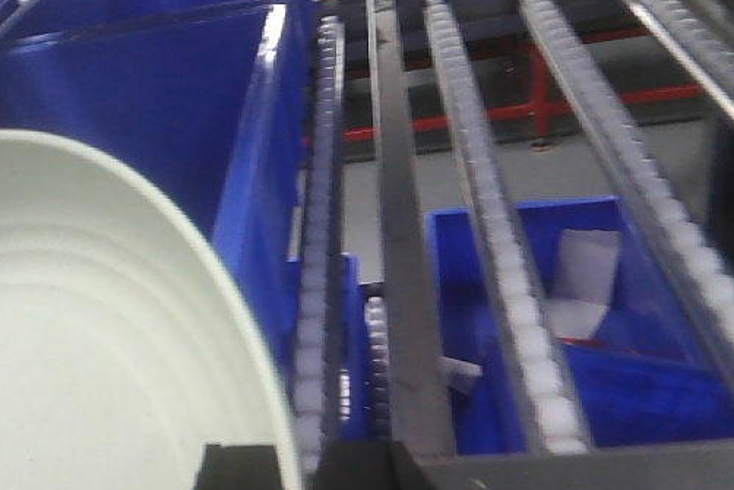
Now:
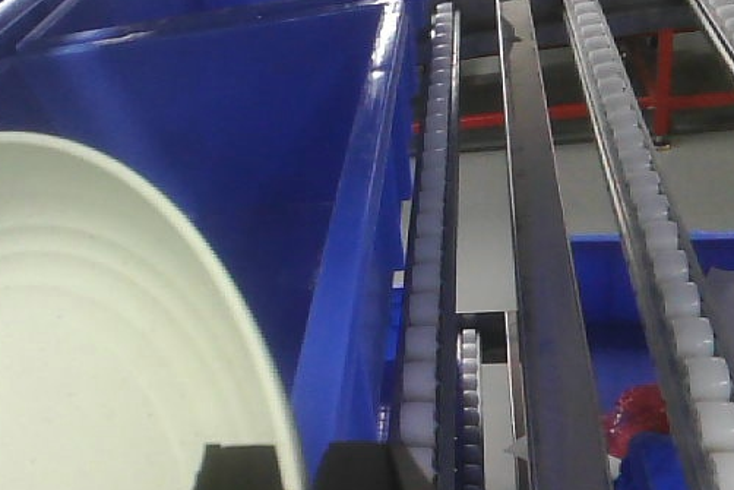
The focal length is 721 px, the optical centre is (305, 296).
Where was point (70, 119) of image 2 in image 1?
[27, 106]
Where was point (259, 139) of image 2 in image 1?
[182, 118]
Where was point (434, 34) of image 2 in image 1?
[322, 41]
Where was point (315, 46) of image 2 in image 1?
[222, 41]
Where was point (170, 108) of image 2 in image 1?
[109, 95]
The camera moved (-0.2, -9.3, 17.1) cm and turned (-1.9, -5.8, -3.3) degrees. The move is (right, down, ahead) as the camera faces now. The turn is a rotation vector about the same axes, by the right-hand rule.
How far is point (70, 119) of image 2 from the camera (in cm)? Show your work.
In image 1: (27, 106)
Lens distortion: small
Without the rotation = (27, 106) rotated by (1.9, 5.8, 3.3) degrees = (117, 73)
Disparity in x = 117 - 70 = 47 px
Pixels from centre = 117 - 305 = -188 px
Depth = (focal length · move right - pixels from centre · move ahead) / disparity = (721 · (-0.2) - (-188) · 17.1) / 47 = (-144.2 - (-3214.8)) / 47 = 3070.6 / 47 = 65.3 cm
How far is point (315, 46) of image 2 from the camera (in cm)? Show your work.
In image 1: (222, 41)
Lens distortion: small
Without the rotation = (222, 41) rotated by (1.9, 5.8, 3.3) degrees = (310, 13)
Disparity in y = 13 - 46 = -33 px
Pixels from centre = 13 - 296 = -283 px
Depth = (focal length · move down - pixels from centre · move ahead) / disparity = (721 · (-9.3) - (-283) · 17.1) / (-33) = (-6705.3 - (-4839.3)) / (-33) = -1866 / (-33) = 56.5 cm
